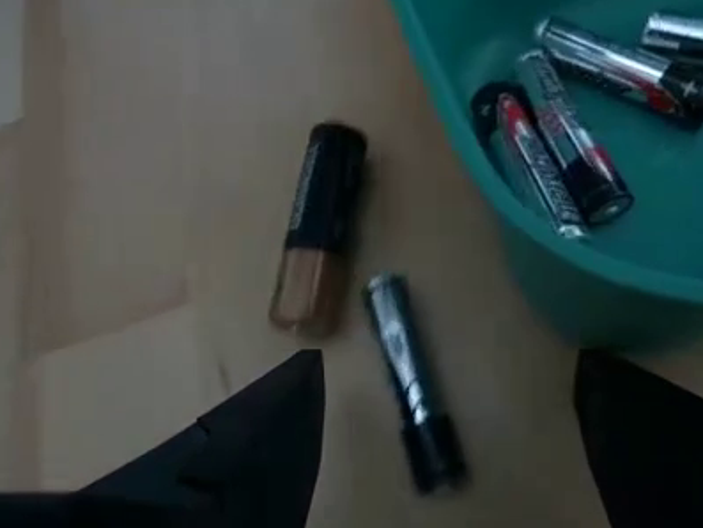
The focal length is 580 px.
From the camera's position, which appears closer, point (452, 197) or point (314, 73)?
point (452, 197)

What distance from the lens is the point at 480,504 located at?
108 millimetres

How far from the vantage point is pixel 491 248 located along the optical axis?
0.128 m

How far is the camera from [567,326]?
0.112m

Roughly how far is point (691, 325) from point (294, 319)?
0.256 ft

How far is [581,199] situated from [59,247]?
0.133 meters

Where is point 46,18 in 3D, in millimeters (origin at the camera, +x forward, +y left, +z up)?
(201, 102, 82)

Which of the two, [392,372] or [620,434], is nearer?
[620,434]

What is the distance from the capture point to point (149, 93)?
0.175 metres

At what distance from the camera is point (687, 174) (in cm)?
12.2

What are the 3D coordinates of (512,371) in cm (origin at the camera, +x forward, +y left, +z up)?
(11.7, -3.3, -2.2)

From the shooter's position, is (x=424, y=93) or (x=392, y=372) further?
(x=424, y=93)

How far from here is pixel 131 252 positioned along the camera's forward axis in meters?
0.153

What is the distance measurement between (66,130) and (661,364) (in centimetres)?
17.1

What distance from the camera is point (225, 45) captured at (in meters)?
0.175

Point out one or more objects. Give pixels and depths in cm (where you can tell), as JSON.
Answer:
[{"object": "teal tray", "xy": [602, 286]}, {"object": "worktop", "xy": [29, 165], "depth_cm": 17.4}]

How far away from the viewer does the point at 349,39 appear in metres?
0.164

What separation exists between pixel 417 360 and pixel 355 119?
6.8cm
